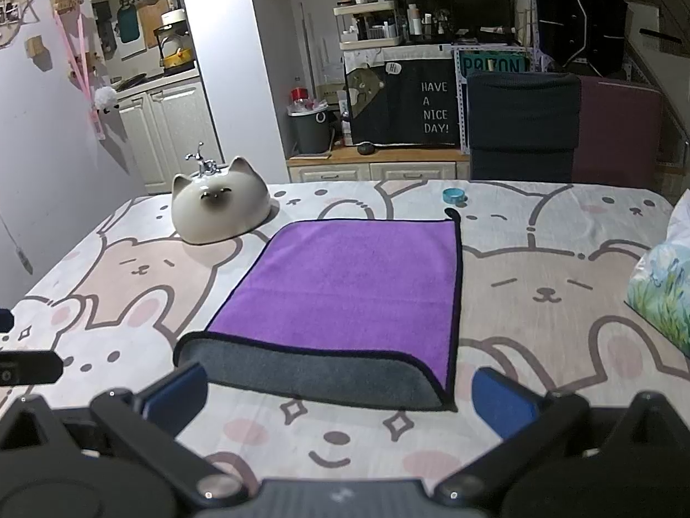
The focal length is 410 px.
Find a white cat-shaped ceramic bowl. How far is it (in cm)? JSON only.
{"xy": [213, 206], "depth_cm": 64.4}
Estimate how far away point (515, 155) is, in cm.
122.6
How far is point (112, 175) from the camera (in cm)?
121.4
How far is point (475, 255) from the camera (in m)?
0.54
